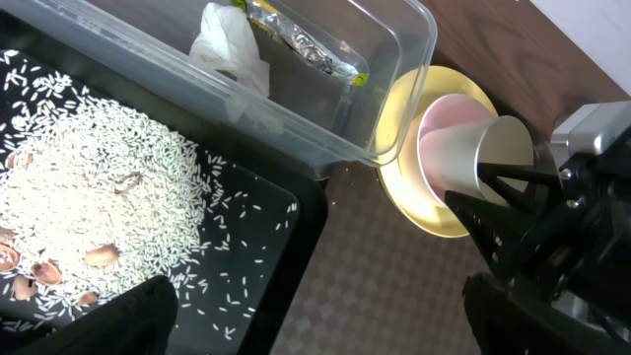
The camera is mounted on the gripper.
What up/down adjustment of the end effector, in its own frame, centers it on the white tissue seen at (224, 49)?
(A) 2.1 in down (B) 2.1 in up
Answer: B
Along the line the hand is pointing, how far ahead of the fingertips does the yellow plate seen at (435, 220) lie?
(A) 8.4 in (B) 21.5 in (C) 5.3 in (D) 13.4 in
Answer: A
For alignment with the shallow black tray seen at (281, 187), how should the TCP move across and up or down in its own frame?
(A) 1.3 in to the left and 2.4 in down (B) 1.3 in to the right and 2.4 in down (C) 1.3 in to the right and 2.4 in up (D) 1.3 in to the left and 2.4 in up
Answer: A
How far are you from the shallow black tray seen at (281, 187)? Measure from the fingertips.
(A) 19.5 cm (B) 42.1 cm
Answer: A
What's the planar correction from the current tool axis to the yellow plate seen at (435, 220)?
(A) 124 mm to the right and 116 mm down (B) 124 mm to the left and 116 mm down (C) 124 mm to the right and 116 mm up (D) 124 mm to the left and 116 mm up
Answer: A
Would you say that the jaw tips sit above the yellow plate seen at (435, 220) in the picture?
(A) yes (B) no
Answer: B
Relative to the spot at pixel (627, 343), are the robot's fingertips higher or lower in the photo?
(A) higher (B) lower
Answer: A
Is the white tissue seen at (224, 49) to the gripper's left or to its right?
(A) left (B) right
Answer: A
